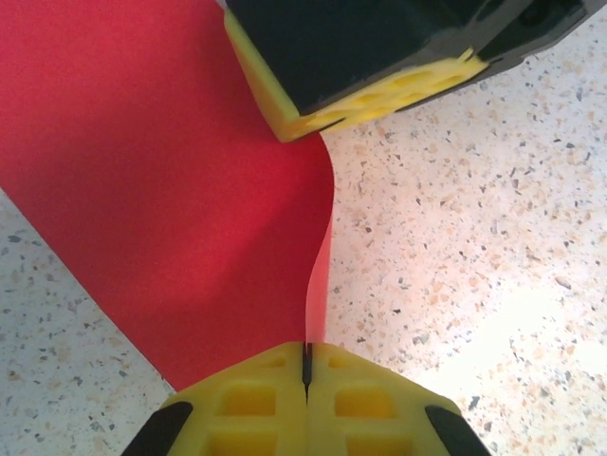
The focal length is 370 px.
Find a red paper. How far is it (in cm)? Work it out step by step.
Location: (144, 161)
Edges: (9, 194), (332, 194)
Size in the image = 332 - 9 = 323 px
Actual size: about 12.5 cm
Depth = focal length * actual size / size in the image = 370 * 12.5 / 323 = 14.3 cm
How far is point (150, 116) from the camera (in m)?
0.142
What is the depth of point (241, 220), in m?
0.134
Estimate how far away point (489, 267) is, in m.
0.137
